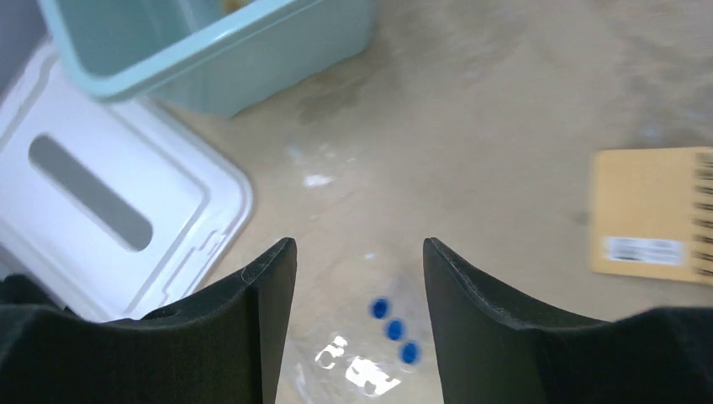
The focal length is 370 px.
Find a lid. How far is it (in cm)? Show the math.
Location: (127, 201)
Endpoints: (35, 276), (161, 110)
Apparent span = sqrt((161 - 35)^2 + (276 - 110)^2) = 208 px
Physical span: about 21.4 cm
Depth = focal length * physical span / apparent span = 370 * 21.4 / 208 = 38.1 cm
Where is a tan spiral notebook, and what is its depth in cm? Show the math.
Location: (652, 184)
Endpoints: (651, 149), (651, 277)
Apparent span = 277 - 149 = 128 px
Physical span: about 10.4 cm
Depth = focal length * physical span / apparent span = 370 * 10.4 / 128 = 30.1 cm
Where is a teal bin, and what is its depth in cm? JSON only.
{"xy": [206, 58], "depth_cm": 21.7}
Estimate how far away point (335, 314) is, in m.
0.340
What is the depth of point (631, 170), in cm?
29.9
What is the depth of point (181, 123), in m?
0.369
